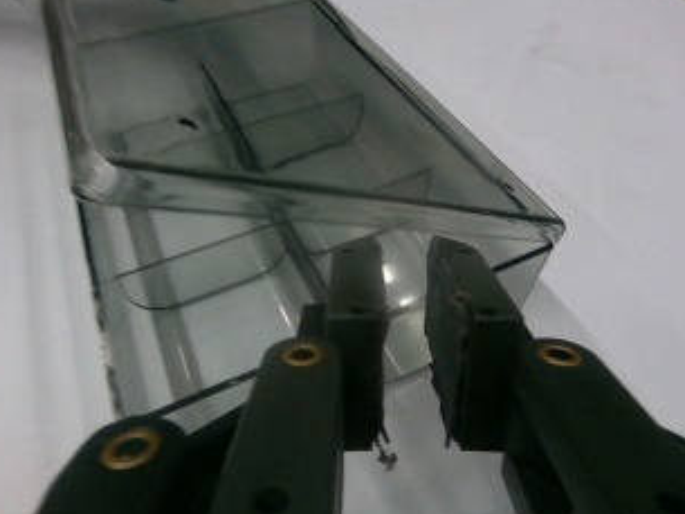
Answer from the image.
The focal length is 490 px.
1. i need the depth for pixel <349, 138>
233 mm
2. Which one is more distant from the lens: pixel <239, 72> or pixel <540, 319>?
pixel <239, 72>
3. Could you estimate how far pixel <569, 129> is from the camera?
250 mm
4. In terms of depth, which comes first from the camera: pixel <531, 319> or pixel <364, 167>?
pixel <531, 319>
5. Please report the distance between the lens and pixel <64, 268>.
192 mm
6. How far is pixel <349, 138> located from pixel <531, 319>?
118 mm
